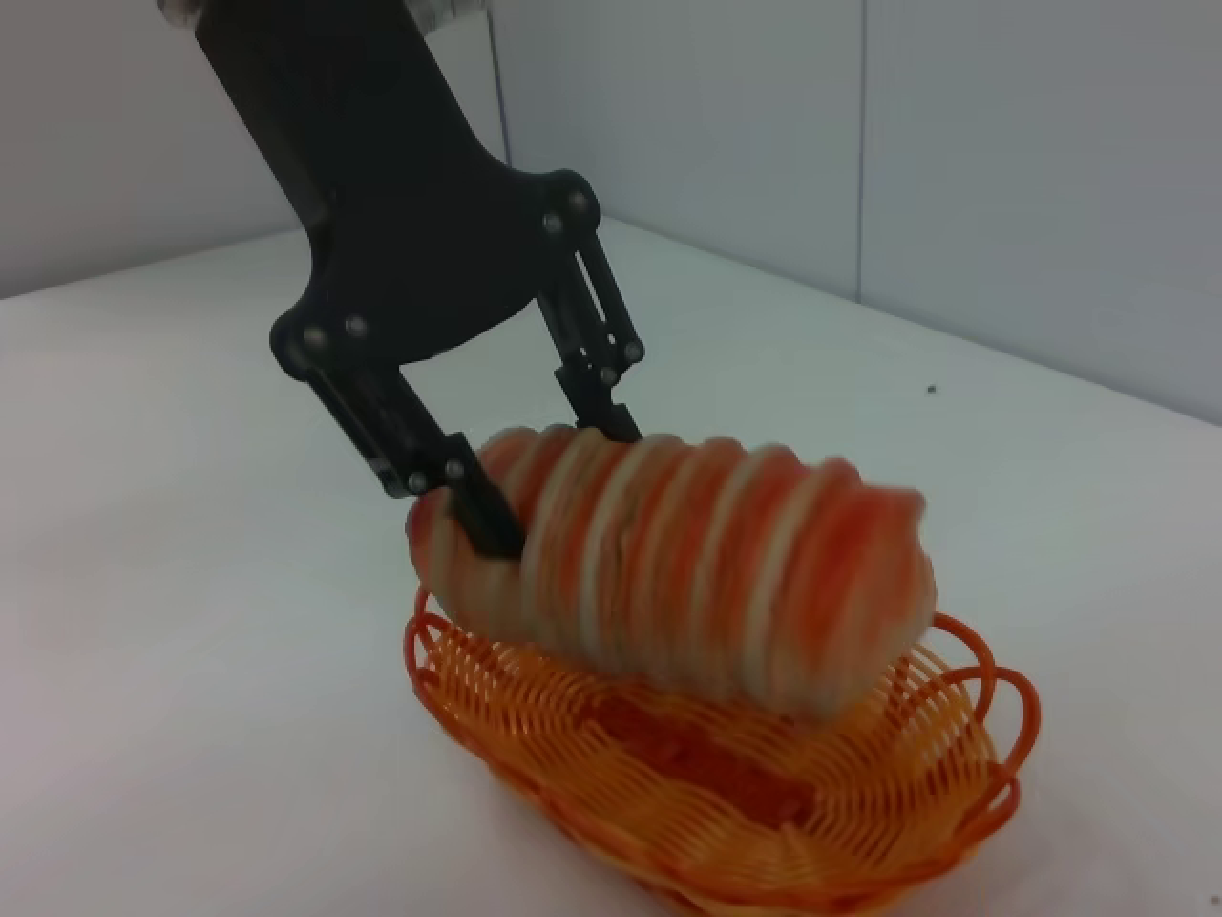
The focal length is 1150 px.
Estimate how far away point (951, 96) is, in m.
0.55
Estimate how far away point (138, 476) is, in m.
0.54
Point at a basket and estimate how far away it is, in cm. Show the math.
Pixel: (739, 810)
Edge pixels: (469, 750), (1015, 774)
Apparent size = sqrt((1015 - 469)^2 + (774 - 750)^2) = 547 px
Physical size ≈ 13.3 cm
Distance from the camera = focal length * physical size / apparent size = 1150 * 13.3 / 547 = 28.0 cm
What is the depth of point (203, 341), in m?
0.70
